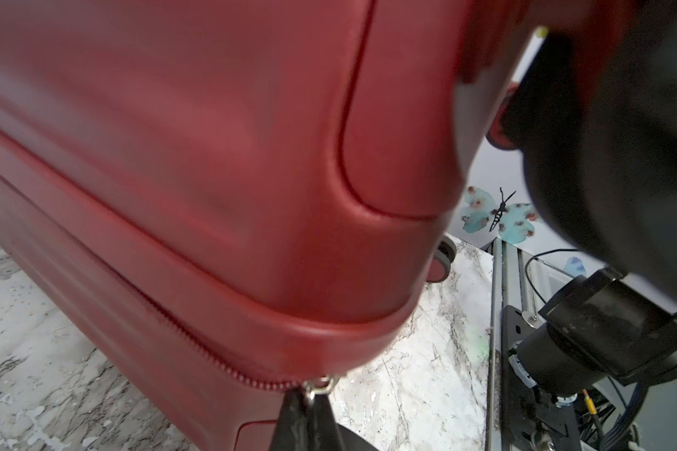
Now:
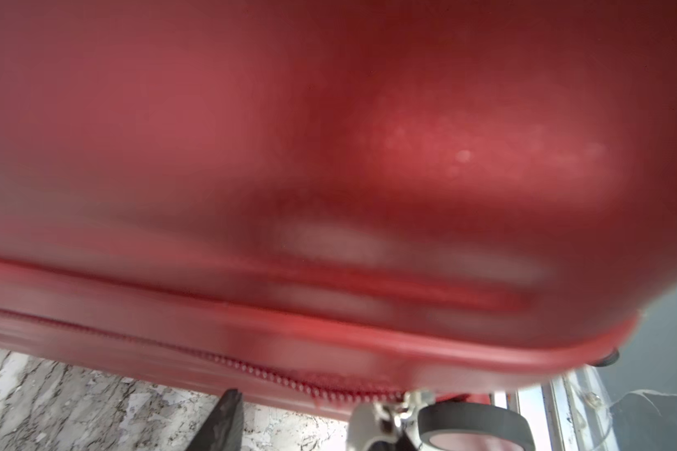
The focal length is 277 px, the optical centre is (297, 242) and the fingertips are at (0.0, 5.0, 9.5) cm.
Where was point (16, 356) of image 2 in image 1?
[99, 352]
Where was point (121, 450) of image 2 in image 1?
out of view
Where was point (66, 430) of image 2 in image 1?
[126, 423]
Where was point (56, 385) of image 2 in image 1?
[124, 383]
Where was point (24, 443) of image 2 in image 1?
[95, 424]
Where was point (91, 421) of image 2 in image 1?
[145, 421]
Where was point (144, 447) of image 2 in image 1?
out of view
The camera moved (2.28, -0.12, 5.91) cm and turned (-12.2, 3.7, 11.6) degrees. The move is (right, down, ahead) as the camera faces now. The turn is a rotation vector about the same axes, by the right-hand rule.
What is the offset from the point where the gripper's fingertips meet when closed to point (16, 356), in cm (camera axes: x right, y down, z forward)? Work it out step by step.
In image 1: (99, 352)
Lens distortion: small
With the camera's turn undone = (99, 352) rotated by (12.2, -3.7, -11.6) degrees = (107, 329)
Shift in x = 107 - 16 = 91 px
Pixels from centre = 107 - 297 = -190 px
Depth = (focal length × move right - pixels from centre × move ahead) / shift = (277 × 2.28 - (-190) × 5.91) / 91 = (631.56 - (-1122.9)) / 91 = 1754.46 / 91 = 19.3 cm
Right of the camera ≈ -19.7 cm
Down from the camera ≈ 7.4 cm
Offset = (right, down, depth) - fingertips = (-19.7, 7.4, 19.3) - (0.0, 5.0, 9.5) = (-19.7, 2.4, 9.8) cm
Between the fingers? no
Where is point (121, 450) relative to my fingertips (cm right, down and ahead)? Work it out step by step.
In image 1: out of view, so can't triangulate
Depth ≈ 17.3 cm
Right of the camera ≈ -11.0 cm
Down from the camera ≈ 12.2 cm
Offset = (right, down, depth) - fingertips = (-11.0, 12.2, 17.3) - (0.0, 5.0, 9.5) = (-11.0, 7.2, 7.8) cm
Between the fingers? no
